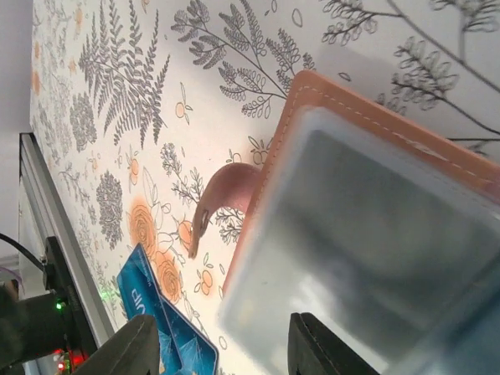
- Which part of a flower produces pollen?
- The anther, at the tip of the stamen, produces pollen.
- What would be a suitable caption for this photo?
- Gripper above a botanical-print tabletop
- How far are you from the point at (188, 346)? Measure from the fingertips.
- 4.6 inches.
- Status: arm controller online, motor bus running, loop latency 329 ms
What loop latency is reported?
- 329 ms
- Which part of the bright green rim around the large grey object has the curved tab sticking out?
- The rim is brownish-orange, not green; the tab is on its left side.
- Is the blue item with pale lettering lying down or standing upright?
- It is lying down on the patterned surface.
